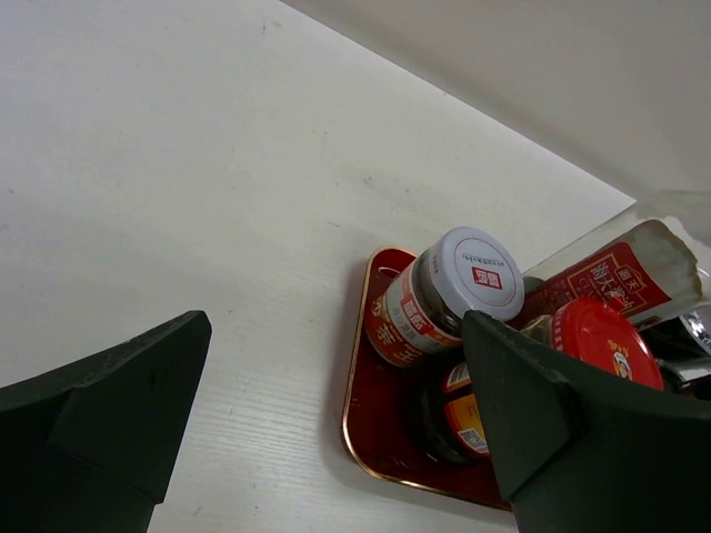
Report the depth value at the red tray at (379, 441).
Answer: 27 cm
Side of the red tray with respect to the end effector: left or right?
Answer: right
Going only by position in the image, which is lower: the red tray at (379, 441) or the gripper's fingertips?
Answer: the red tray at (379, 441)
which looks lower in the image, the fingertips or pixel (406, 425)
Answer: pixel (406, 425)
